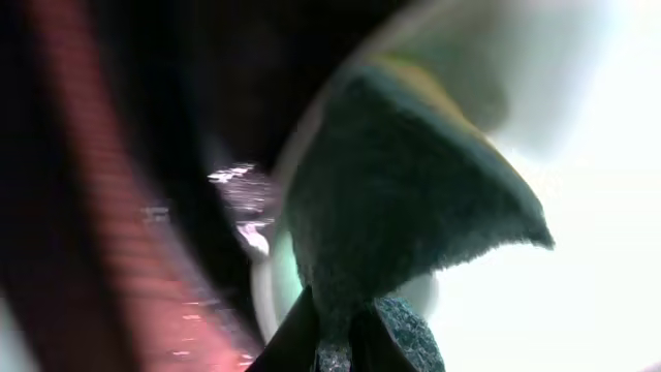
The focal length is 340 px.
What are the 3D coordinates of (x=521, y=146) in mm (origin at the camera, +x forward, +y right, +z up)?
(104, 59, 12)

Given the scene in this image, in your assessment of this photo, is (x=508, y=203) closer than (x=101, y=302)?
Yes

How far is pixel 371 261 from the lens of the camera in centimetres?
8.5

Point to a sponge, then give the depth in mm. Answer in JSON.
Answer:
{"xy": [402, 196], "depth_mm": 89}

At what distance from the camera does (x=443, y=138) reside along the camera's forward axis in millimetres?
93

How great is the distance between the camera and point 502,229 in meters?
0.103

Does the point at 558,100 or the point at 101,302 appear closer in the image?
the point at 558,100

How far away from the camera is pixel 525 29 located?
0.093 metres

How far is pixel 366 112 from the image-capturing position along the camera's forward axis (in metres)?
0.091

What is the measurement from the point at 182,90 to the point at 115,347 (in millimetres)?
117

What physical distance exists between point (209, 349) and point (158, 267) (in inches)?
1.86

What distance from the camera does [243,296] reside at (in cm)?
12.9

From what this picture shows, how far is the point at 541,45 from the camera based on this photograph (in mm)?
94

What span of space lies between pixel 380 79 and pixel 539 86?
4.8cm

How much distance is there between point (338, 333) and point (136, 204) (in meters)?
0.080

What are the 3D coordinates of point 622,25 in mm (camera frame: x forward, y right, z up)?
(89, 78, 43)

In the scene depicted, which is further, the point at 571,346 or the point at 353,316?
the point at 571,346

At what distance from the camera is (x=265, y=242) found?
0.369 feet
